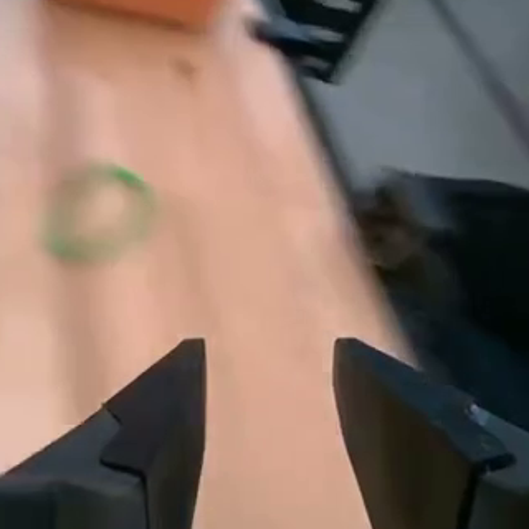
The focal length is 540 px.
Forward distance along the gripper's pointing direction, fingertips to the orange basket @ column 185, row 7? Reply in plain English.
34.7 cm or so.
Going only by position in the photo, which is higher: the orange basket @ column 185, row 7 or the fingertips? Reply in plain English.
In the photo, the orange basket @ column 185, row 7 appears higher than the fingertips.
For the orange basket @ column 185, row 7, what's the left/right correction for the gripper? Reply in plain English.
Something like 3.8 cm left.
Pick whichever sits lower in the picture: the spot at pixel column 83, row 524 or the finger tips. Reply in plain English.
In the picture, the spot at pixel column 83, row 524 appears lower than the finger tips.
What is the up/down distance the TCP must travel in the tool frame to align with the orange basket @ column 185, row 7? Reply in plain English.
Offset is 11.0 cm up.
